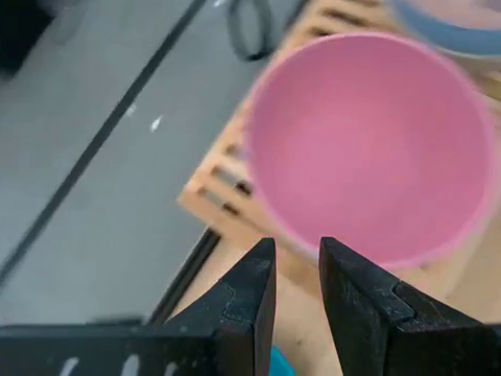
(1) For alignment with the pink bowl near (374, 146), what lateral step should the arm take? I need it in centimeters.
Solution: I'd say 6.1 centimeters to the right.
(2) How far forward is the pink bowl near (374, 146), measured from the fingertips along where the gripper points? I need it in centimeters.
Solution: Around 13.7 centimeters forward.
